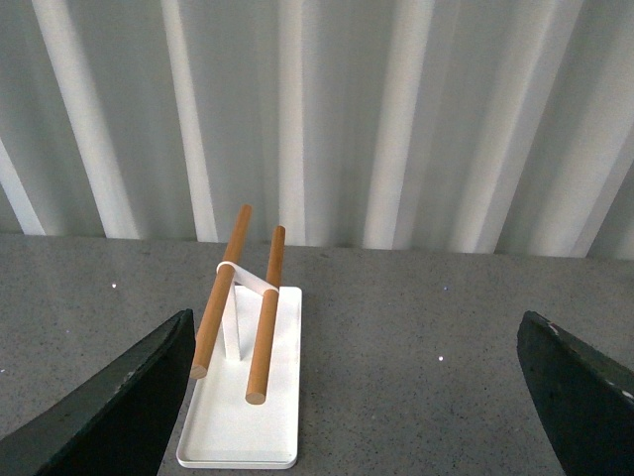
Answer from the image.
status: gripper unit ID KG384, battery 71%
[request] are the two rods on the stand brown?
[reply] Yes, both rods are brown.
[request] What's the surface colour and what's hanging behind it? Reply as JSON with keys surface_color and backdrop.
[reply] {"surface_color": "dark grey", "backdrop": "light grey curtain"}
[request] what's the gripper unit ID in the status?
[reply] KG384
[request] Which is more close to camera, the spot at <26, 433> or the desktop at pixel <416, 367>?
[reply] the spot at <26, 433>
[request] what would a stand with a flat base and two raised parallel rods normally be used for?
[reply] Holding or hanging small items
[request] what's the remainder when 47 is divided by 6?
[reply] The remainder is 5.
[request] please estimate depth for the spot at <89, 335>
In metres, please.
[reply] approximately 0.486 meters
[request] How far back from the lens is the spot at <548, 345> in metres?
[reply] approximately 0.088 meters
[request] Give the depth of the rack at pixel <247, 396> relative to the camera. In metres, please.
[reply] approximately 0.288 meters
